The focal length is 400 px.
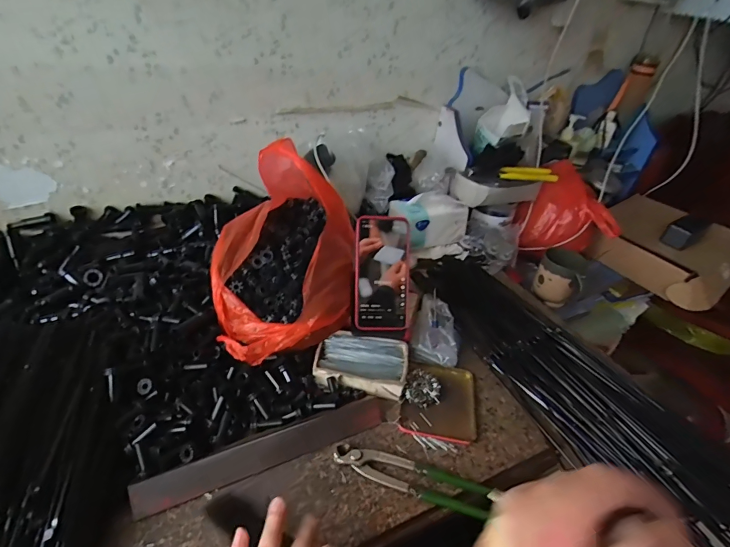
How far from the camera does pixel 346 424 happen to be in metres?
0.51

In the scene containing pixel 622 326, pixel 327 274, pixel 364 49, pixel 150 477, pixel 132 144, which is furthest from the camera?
pixel 622 326

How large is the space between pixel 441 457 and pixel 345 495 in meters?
0.13

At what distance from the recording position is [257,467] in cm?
46.5

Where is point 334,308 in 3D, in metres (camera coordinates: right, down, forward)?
(-0.042, 0.050, 0.562)

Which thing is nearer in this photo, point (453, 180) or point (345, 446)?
point (345, 446)

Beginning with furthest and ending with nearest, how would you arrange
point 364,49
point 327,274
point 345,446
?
point 364,49 > point 327,274 > point 345,446

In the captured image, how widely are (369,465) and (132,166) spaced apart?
2.106 ft

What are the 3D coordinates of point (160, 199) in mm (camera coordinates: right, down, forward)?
(-392, -140, 779)

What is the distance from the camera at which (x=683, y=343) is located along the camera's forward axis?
142.1cm

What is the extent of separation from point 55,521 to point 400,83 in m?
0.89

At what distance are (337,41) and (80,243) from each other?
1.919ft

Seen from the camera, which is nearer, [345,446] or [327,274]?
[345,446]

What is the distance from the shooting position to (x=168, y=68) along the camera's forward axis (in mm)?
668

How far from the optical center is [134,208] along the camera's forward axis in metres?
0.75

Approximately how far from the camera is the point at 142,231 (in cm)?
74.3

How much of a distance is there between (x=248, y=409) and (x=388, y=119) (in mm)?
692

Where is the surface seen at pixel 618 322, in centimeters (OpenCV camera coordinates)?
(66.0, 13.0, 103.8)

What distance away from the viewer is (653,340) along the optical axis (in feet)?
4.89

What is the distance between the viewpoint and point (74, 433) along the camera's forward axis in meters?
0.41

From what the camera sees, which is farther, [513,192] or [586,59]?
[586,59]

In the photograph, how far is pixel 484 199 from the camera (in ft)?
2.82

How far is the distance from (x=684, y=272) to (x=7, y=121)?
1282mm
